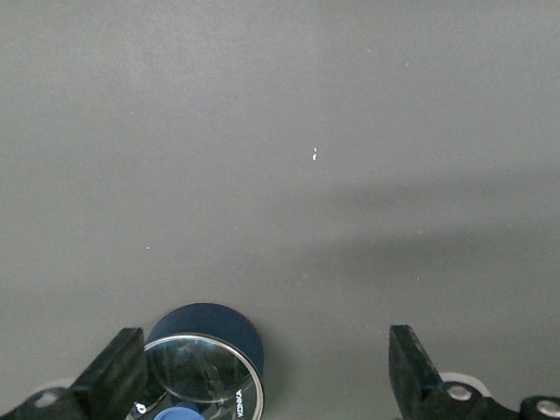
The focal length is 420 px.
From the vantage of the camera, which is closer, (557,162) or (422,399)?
(422,399)

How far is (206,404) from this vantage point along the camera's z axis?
1.625 feet

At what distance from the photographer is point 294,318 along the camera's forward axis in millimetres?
562

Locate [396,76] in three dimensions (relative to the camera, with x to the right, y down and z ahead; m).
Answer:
(0.135, -0.155, 0.475)

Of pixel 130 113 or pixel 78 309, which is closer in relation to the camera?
pixel 130 113

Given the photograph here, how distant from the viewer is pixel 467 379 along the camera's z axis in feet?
1.904

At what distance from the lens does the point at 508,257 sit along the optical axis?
532 millimetres

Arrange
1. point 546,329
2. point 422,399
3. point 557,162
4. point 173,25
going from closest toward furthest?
1. point 422,399
2. point 173,25
3. point 557,162
4. point 546,329

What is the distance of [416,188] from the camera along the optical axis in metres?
0.511

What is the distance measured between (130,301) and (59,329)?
0.107 metres

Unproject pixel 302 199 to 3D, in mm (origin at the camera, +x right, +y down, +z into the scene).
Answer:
(28, -13, 518)

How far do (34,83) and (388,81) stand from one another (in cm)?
41.0

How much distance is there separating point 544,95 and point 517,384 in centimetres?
39.6

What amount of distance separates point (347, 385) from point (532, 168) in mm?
377

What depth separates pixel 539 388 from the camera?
0.583 metres

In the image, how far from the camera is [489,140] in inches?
19.39

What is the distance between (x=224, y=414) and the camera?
498 millimetres

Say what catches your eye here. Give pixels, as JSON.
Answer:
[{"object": "dark blue pot", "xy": [205, 375]}]
